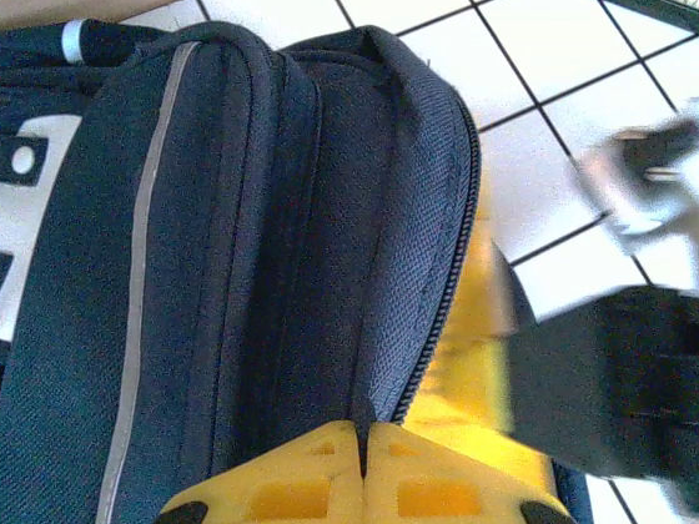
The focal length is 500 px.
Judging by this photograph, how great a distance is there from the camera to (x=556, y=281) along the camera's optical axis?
0.348m

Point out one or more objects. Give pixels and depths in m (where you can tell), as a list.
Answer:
- zipper [432,341]
- yellow cover [476,378]: 0.190 m

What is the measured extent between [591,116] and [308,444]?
38.6 centimetres

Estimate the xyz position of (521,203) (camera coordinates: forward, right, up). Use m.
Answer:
(0.361, 0.125, 0.042)

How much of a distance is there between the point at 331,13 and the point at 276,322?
335mm

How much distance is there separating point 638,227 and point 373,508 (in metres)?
0.167

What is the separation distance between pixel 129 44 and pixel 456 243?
0.295 meters

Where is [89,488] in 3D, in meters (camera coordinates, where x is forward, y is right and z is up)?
(0.145, -0.078, -0.068)

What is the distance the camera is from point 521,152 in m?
0.371

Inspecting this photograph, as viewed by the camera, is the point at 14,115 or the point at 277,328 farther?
the point at 14,115

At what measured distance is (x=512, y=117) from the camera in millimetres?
378

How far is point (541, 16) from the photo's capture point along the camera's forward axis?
0.402m

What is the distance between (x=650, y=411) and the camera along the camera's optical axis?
151mm

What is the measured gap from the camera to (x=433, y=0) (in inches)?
15.69

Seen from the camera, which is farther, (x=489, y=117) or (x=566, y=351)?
(x=489, y=117)

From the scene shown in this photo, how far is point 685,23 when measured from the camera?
0.401 meters

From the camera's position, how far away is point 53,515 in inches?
5.81
